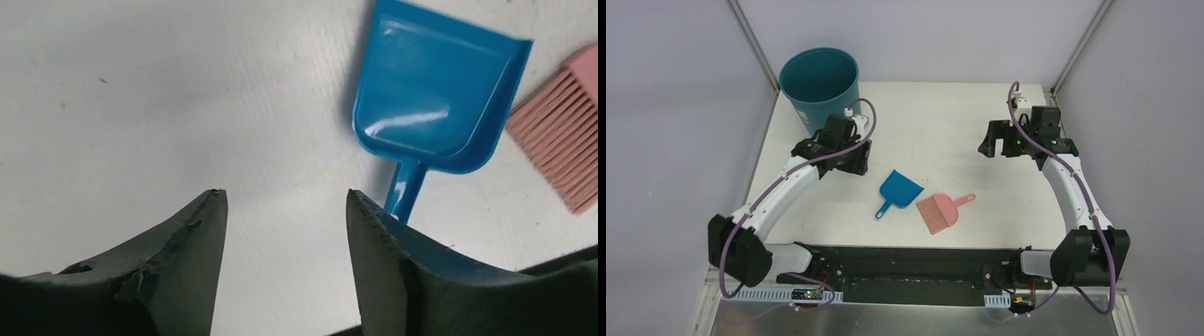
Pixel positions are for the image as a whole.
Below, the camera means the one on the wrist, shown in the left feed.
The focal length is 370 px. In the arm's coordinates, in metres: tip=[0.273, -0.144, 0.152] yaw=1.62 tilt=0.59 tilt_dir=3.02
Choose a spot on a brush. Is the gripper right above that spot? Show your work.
Brush: pixel (589, 124)
Where the gripper would land: (273, 131)
Gap right in the picture: about 0.255 m
Gap up in the picture: about 0.003 m
Picture right, in the arm's axes = (cos(yaw), sin(yaw)) = (cos(1.62), sin(1.62)) = (-0.049, 0.999)
Picture up, in the arm's axes = (-sin(yaw), cos(yaw)) = (-0.999, -0.049)
Move = gap right * picture right + gap up * picture up = 0.255 * (-0.049, 0.999) + 0.003 * (-0.999, -0.049) = (-0.015, 0.255) m
New position = tip + move = (0.273, -0.144) + (-0.015, 0.255) = (0.258, 0.111) m
Distance to move = sqrt((-0.015)^2 + 0.255^2) = 0.255 m
Lined up (within 0.02 m)? 0.255 >= 0.02, so no
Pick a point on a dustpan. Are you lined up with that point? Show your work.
Dustpan: pixel (435, 90)
Where the gripper would land: (273, 131)
Gap right in the picture: about 0.124 m
Gap up in the picture: about 0.031 m
Picture right, in the arm's axes = (cos(yaw), sin(yaw)) = (cos(1.62), sin(1.62)) = (-0.049, 0.999)
Picture up, in the arm's axes = (-sin(yaw), cos(yaw)) = (-0.999, -0.049)
Move = gap right * picture right + gap up * picture up = 0.124 * (-0.049, 0.999) + 0.031 * (-0.999, -0.049) = (-0.037, 0.122) m
New position = tip + move = (0.273, -0.144) + (-0.037, 0.122) = (0.236, -0.022) m
Distance to move = sqrt((-0.037)^2 + 0.122^2) = 0.127 m
Lined up (within 0.02 m)? 0.127 >= 0.02, so no
